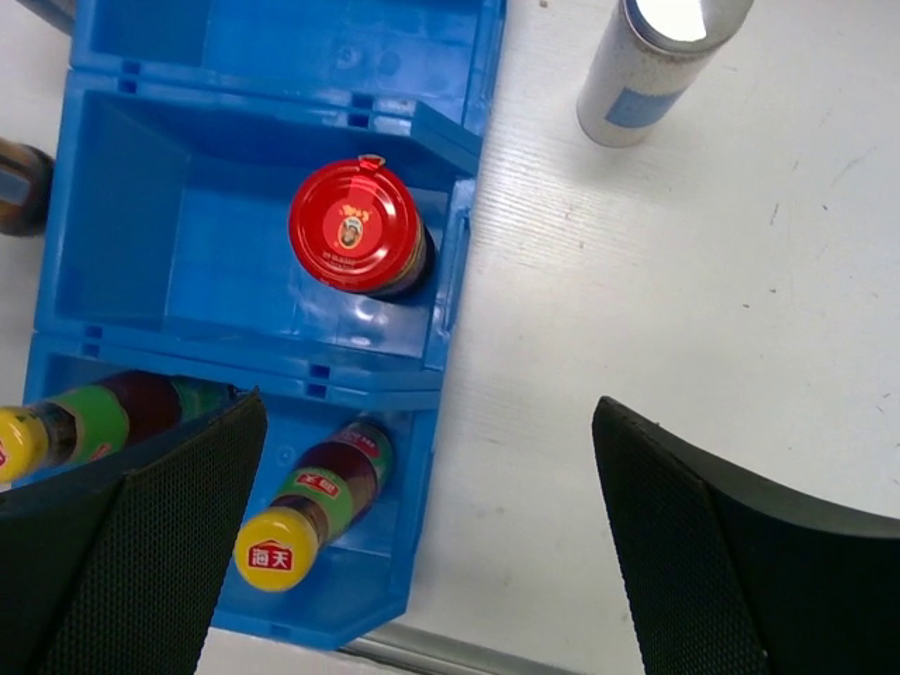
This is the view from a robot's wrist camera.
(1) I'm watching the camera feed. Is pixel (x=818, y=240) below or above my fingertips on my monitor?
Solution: above
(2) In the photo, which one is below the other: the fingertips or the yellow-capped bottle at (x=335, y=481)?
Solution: the yellow-capped bottle at (x=335, y=481)
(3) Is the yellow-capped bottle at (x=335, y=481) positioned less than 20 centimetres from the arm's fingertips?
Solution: yes
